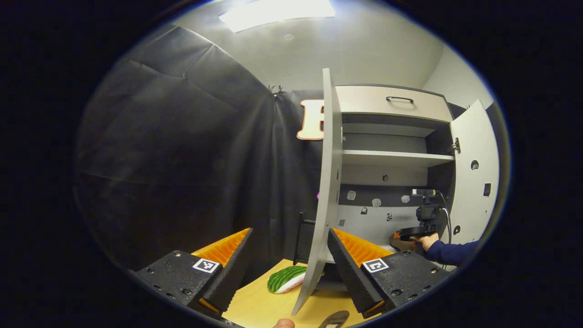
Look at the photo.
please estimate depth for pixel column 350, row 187 Approximately 63.3 centimeters.
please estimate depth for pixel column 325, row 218 Approximately 21.1 centimeters.
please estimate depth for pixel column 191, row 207 Approximately 43.5 centimeters.
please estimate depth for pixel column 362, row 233 Approximately 58.2 centimeters.
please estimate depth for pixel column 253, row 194 Approximately 74.9 centimeters.
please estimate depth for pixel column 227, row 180 Approximately 58.1 centimeters.
